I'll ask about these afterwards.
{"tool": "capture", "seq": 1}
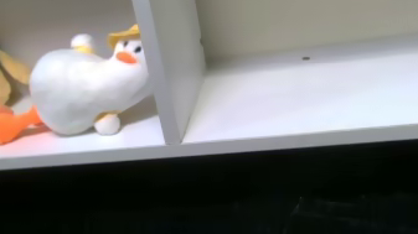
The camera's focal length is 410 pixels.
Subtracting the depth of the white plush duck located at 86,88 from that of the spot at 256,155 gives nine centimetres.
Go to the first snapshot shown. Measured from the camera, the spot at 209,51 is forty-nine centimetres away.
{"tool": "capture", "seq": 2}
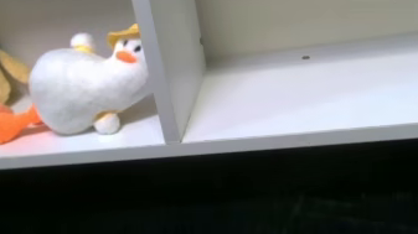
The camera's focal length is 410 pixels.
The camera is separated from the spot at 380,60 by forty-two centimetres.
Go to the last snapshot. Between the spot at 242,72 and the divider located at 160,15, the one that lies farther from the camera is the spot at 242,72.
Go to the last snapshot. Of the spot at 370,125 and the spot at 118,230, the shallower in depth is the spot at 370,125.
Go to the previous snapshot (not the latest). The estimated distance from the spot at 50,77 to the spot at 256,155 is twenty-two centimetres.
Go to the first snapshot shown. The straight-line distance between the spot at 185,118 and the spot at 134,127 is five centimetres.
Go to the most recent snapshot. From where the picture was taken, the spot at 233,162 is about forty-four centimetres away.
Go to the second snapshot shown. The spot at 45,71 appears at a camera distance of thirty-four centimetres.
